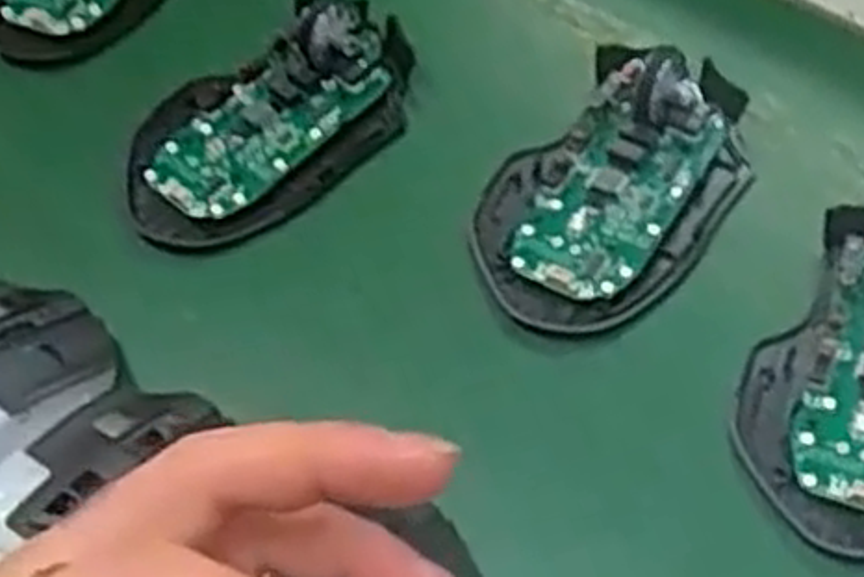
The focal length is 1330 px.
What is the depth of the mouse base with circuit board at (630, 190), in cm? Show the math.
Opposite edges: (716, 68), (512, 320)
Actual span ~ 11.1 cm
Span in the image = sqrt((716 - 512)**2 + (320 - 68)**2) = 324 px
Distance = focal length * actual span / span in the image = 1330 * 11.1 / 324 = 45.6 cm
